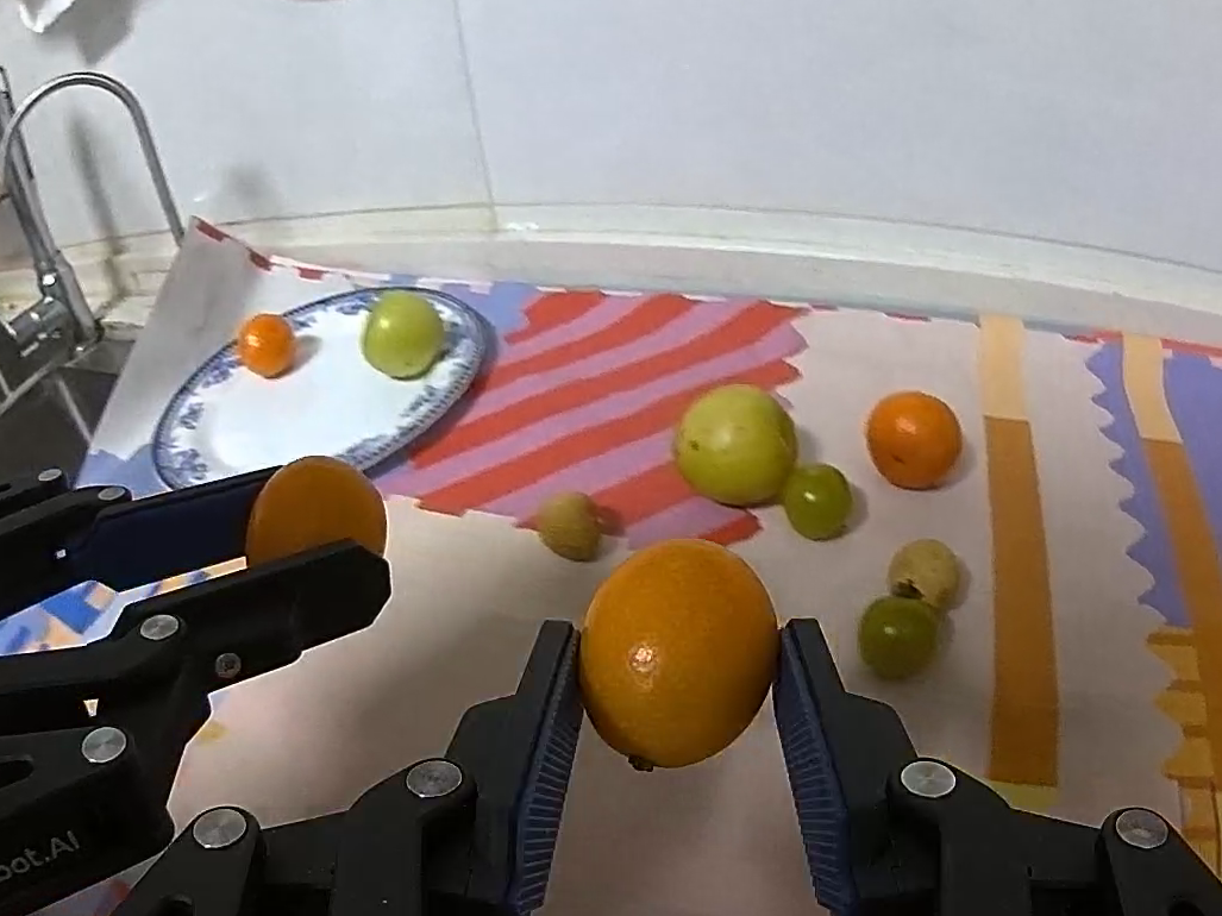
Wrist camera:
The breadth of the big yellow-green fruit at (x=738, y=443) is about 50 mm.
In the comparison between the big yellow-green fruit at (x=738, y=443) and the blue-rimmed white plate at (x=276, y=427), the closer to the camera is the big yellow-green fruit.
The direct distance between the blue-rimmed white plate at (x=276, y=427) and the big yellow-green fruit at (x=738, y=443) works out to 274 mm.
